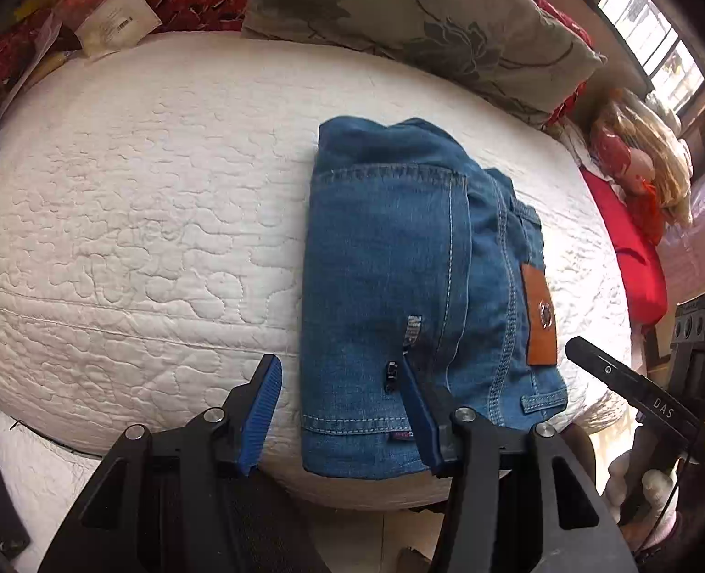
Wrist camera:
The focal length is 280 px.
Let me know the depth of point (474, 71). 38.3 centimetres
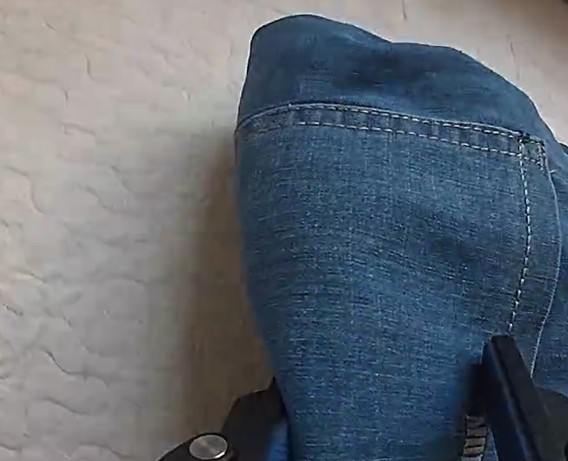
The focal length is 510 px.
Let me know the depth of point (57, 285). 18.8 centimetres
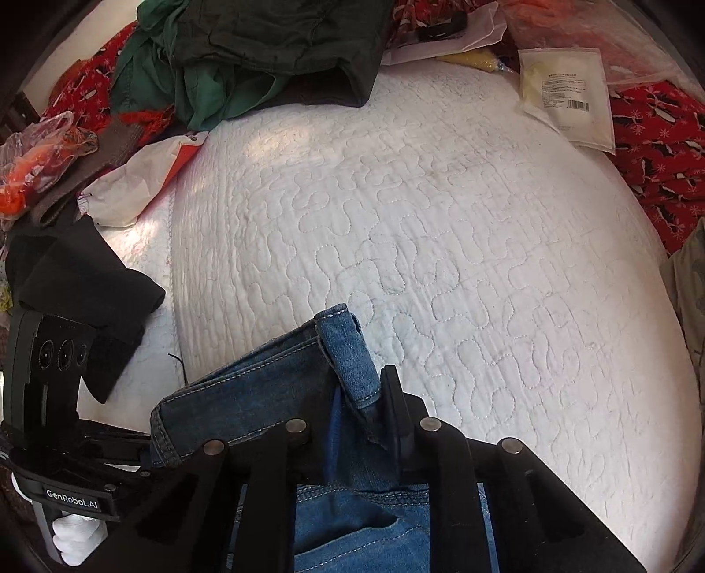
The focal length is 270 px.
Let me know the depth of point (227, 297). 21.8 centimetres
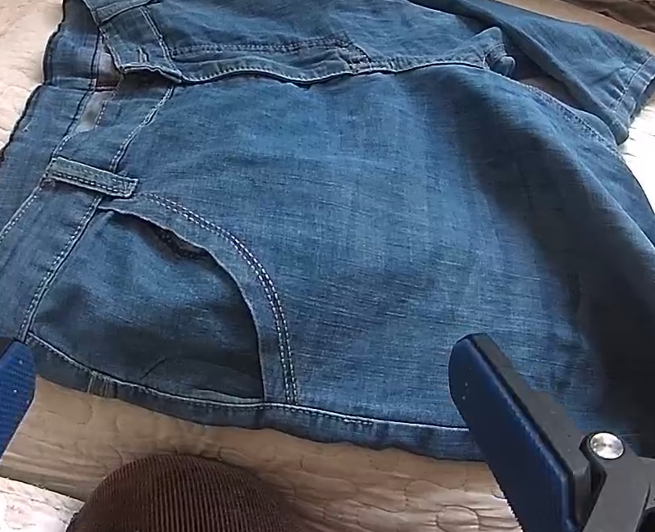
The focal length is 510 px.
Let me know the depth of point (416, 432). 22.3 centimetres
